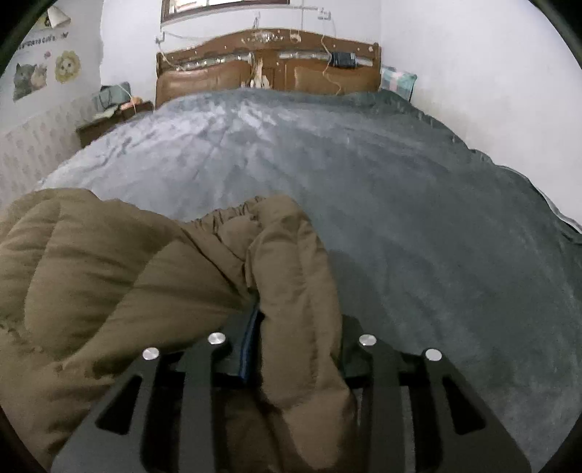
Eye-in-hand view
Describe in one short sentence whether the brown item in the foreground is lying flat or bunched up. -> The brown item is bunched up and wrinkled.
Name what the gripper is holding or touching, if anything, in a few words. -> a brown piece of fabric
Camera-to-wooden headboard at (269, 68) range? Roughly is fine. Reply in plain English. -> It's about 1.27 m away.
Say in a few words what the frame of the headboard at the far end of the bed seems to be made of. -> wood
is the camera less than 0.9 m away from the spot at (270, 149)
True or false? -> true
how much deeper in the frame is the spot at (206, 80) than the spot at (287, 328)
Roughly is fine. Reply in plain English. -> Estimated 1.16 m.
